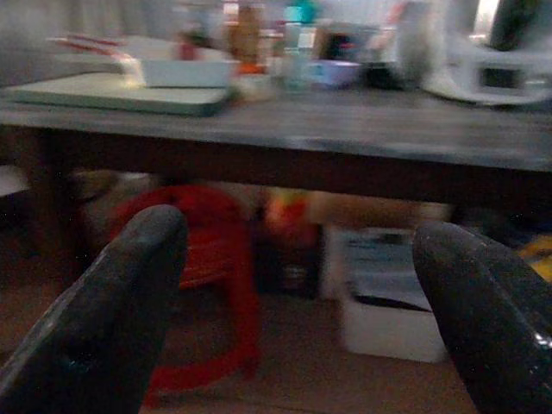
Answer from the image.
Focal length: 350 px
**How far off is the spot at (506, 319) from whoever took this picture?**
I'd estimate 6.3 cm.

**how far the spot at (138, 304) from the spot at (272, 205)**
Close to 108.8 cm.

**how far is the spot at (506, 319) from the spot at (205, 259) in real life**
About 73.1 cm.

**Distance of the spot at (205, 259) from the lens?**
Estimated at 76.0 cm.

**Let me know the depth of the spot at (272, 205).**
I'd say 115.6 cm.

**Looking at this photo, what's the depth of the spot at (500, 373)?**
The spot at (500, 373) sits about 6.3 cm away.

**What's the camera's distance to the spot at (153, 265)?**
Somewhere near 7.5 cm.

